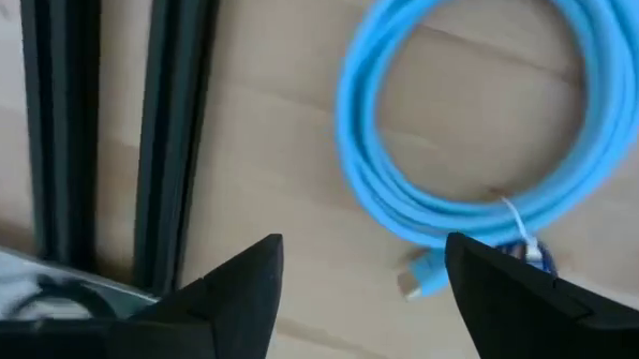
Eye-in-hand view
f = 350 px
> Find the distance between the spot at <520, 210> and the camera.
approx. 158 mm
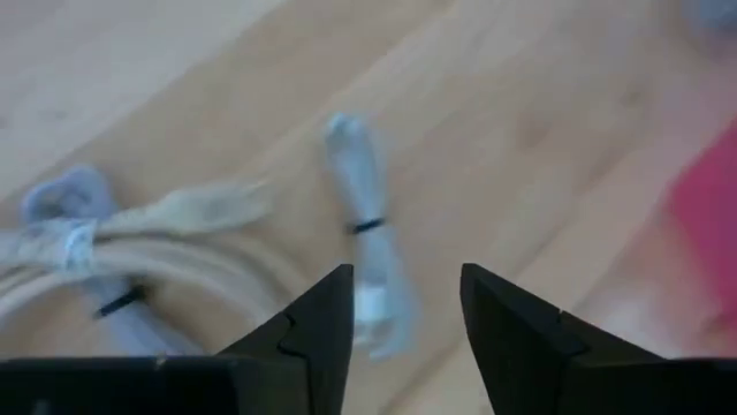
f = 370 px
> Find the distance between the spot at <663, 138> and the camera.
approx. 249 mm
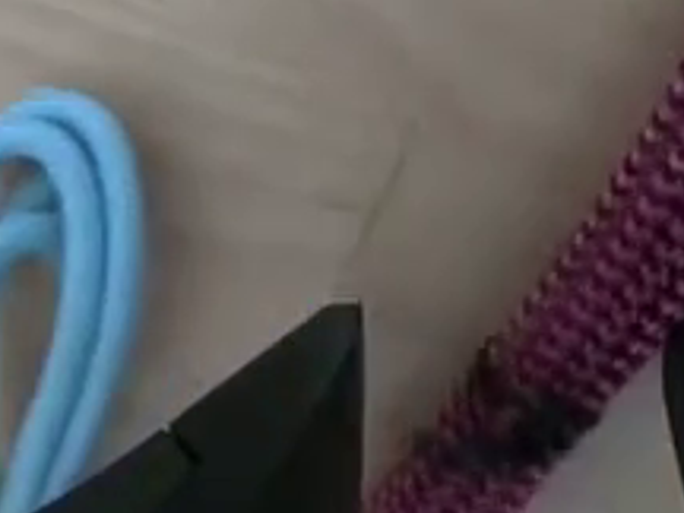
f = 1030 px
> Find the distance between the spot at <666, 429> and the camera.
approx. 115 mm
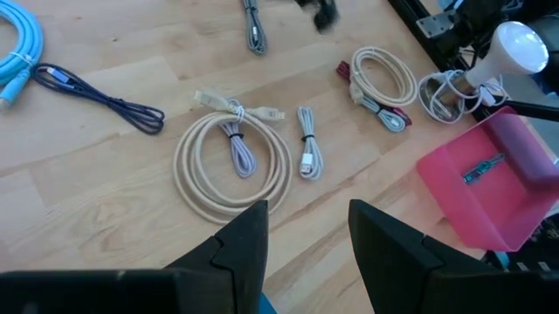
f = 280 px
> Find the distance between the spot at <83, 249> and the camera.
approx. 285 mm
